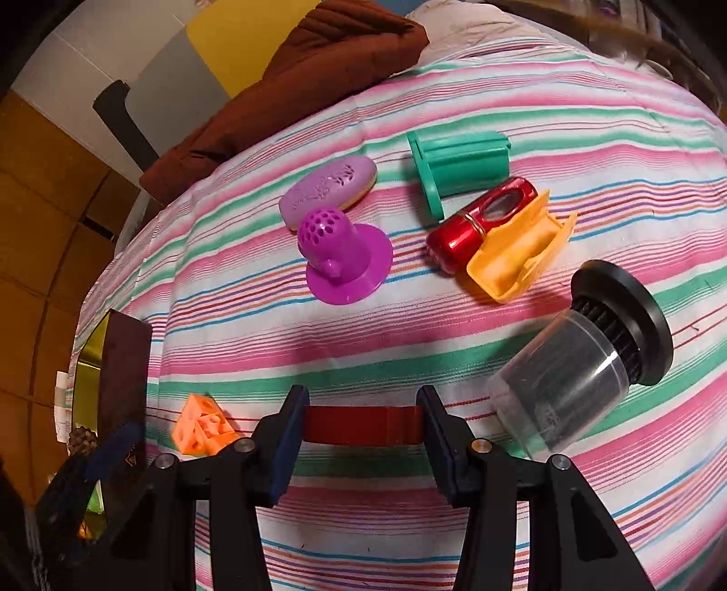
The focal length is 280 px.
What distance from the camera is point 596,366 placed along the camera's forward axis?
2.46 inches

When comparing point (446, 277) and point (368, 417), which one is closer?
point (368, 417)

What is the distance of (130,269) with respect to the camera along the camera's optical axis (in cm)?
35.4

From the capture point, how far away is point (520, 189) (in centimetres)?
11.8

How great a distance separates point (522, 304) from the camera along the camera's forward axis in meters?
0.120

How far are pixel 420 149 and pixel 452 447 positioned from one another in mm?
147

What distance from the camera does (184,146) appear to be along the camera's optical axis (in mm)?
314

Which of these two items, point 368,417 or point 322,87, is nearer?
point 368,417

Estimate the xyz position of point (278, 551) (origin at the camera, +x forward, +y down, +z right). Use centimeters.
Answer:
(11.3, 13.4, -4.8)

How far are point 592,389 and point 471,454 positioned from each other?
0.144ft

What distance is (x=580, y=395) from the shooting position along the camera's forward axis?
64mm

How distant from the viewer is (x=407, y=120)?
197 millimetres

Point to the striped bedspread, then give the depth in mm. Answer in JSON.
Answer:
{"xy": [455, 90], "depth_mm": 192}

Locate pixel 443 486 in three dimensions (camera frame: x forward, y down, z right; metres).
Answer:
(0.071, 0.051, 0.025)

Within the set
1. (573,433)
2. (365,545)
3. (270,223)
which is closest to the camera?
(573,433)

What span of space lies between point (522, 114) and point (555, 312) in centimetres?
17.5

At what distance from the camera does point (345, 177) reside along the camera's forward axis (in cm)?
16.5

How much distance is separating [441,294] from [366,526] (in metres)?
0.122
